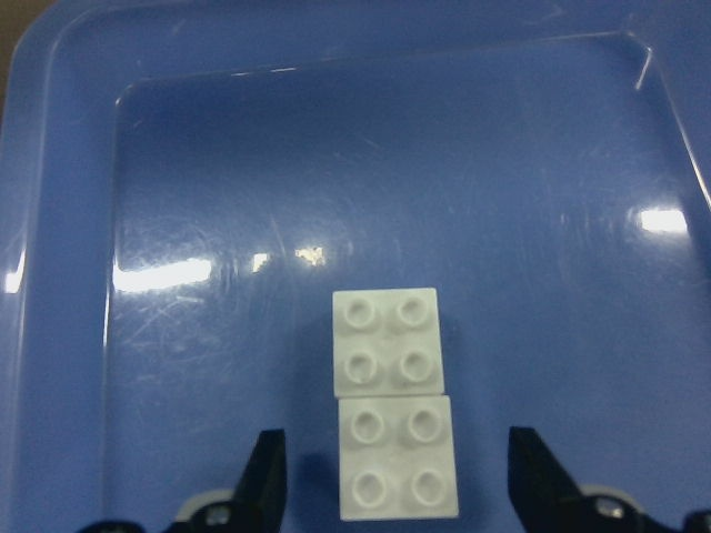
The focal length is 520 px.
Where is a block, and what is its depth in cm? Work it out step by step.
Position in the image: (396, 458)
Endpoints: (339, 459), (453, 456)
Apparent size = √((453 − 339)² + (459 − 456)²) = 114 px
Actual size ≈ 3.3 cm
Distance = focal length × actual size / apparent size = 520 × 3.3 / 114 = 15.1 cm
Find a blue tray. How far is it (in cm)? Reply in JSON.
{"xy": [218, 163], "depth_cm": 19.9}
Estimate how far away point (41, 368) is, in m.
0.15
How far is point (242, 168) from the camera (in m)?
0.20
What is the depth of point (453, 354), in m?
0.17
